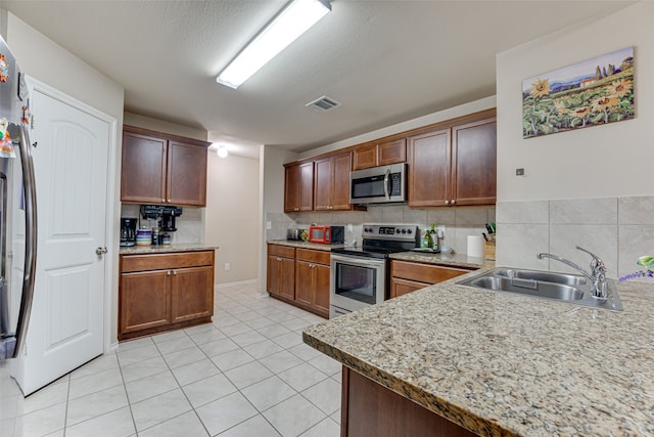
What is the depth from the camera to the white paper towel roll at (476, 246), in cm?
254.9
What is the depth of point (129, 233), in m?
2.932
